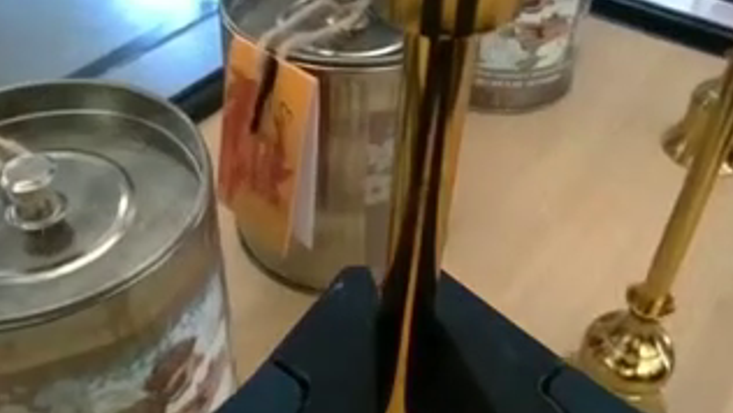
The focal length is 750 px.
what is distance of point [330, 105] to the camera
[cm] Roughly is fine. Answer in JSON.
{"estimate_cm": 20}

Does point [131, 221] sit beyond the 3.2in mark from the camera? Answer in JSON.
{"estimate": true}

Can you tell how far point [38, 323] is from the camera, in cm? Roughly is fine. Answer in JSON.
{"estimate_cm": 13}

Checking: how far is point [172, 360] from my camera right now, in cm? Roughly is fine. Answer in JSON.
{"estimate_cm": 16}

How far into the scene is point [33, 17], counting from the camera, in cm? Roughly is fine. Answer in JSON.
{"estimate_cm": 221}

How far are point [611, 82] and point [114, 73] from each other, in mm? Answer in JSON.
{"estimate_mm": 1863}

